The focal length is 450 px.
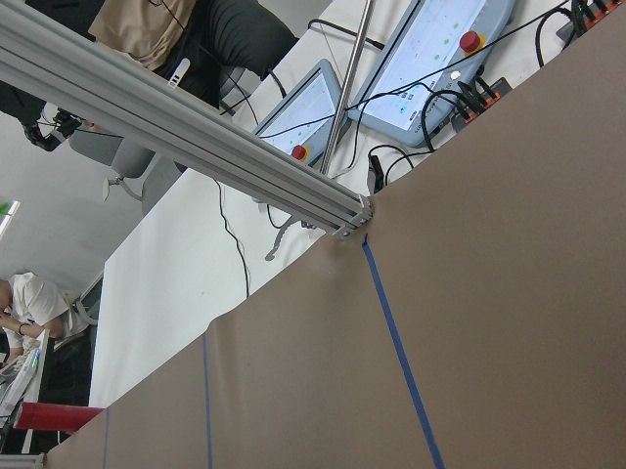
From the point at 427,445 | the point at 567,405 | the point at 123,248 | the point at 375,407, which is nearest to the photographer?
the point at 567,405

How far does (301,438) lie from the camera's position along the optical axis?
597 millimetres

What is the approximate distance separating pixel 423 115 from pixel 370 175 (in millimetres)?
182

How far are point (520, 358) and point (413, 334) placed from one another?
124 millimetres

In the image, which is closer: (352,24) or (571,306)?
(571,306)

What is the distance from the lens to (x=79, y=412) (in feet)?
3.94

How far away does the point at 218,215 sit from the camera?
1.19 meters

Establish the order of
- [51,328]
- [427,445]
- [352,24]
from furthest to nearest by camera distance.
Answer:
[51,328] → [352,24] → [427,445]

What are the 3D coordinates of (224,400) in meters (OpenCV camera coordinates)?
(-0.147, 0.274, 0.741)

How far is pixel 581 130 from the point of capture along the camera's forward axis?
1.501ft

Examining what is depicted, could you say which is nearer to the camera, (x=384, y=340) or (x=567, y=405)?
(x=567, y=405)

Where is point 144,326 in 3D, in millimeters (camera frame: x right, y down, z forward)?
(-486, 269, 1293)

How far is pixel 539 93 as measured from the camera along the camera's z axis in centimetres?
50.5

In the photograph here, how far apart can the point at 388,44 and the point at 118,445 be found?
98.0cm

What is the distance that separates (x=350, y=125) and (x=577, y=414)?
64.1cm

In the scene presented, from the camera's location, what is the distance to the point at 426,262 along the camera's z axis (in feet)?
1.78

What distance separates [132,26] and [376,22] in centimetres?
89.2

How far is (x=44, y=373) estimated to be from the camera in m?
1.91

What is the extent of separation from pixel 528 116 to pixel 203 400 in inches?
26.17

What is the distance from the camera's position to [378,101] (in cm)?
81.4

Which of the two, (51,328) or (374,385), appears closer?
(374,385)

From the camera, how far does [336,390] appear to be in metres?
0.58

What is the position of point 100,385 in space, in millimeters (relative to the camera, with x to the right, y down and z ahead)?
(-654, 467, 1381)
